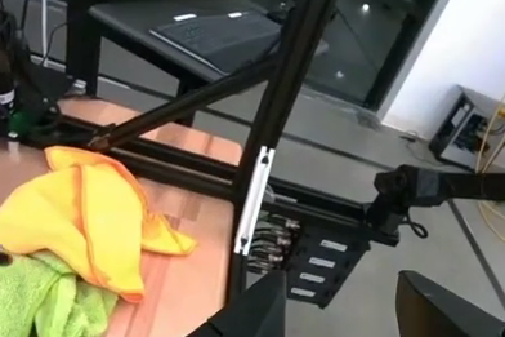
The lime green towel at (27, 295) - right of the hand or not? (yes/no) no
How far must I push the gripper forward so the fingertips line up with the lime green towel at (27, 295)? 244 mm
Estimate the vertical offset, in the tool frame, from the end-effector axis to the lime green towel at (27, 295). down by 141 mm
